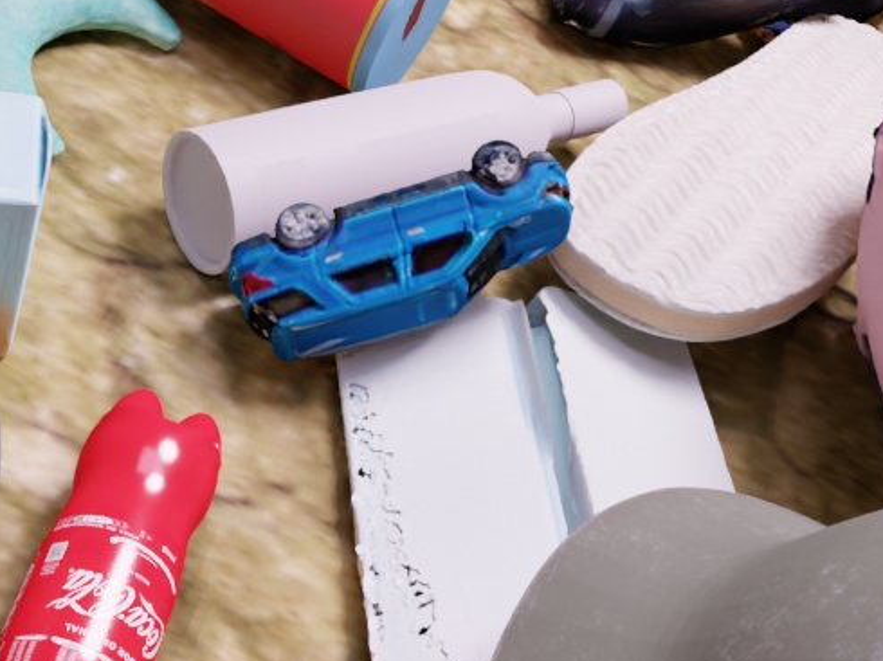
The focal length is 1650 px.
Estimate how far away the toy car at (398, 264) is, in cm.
56.1
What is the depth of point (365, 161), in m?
0.60
